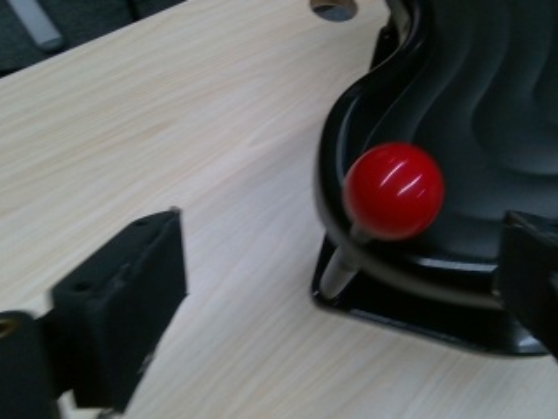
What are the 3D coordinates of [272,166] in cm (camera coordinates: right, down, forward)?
(-0.4, -3.2, 28.9)

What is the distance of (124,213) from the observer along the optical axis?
0.880ft

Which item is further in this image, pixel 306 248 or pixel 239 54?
pixel 239 54

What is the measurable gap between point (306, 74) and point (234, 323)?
21.8 centimetres

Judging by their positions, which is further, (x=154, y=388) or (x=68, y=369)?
(x=154, y=388)

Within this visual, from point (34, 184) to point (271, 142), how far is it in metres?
0.169

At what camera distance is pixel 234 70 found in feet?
1.085

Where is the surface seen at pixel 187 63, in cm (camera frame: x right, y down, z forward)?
(-7.8, -12.5, 33.2)

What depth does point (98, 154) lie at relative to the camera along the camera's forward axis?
28.9 cm

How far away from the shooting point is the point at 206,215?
0.269 meters

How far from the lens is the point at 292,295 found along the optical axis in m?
0.245

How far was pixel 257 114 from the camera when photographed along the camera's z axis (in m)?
0.310

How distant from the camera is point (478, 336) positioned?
0.227 meters

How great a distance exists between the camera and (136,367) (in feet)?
0.247

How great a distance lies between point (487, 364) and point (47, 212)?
306mm

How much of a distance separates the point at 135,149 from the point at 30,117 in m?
0.086

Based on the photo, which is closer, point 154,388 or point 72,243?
point 154,388
